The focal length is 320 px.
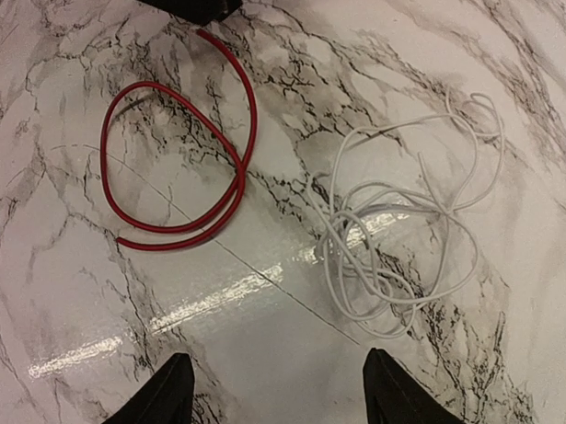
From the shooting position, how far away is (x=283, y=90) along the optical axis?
0.163 meters

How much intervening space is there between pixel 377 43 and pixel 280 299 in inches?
6.10

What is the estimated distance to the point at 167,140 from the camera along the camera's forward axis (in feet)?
0.526

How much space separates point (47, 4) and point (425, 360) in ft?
1.354

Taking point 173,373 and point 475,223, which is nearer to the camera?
point 173,373

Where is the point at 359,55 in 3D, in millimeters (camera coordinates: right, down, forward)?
(45, -91, 166)

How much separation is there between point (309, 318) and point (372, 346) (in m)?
0.033

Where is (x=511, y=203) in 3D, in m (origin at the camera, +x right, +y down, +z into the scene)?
(0.126, -0.004, 0.144)

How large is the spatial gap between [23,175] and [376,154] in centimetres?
22.2

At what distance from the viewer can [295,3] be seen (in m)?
0.177

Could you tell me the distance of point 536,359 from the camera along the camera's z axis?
125 millimetres

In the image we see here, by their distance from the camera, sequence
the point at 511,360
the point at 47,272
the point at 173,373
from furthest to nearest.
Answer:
the point at 47,272 → the point at 511,360 → the point at 173,373

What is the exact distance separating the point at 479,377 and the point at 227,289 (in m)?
0.137

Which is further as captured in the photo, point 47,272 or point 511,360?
point 47,272

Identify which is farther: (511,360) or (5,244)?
(5,244)

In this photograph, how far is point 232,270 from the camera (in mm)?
145

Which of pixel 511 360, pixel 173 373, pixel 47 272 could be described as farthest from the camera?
pixel 47 272

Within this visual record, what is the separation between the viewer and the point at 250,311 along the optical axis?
0.460 ft

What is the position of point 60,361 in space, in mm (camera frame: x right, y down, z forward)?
(-128, 87, 137)

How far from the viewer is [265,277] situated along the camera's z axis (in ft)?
0.471

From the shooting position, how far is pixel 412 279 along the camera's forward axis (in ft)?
0.458

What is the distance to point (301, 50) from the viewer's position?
6.62 inches

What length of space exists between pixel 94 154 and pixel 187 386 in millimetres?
141
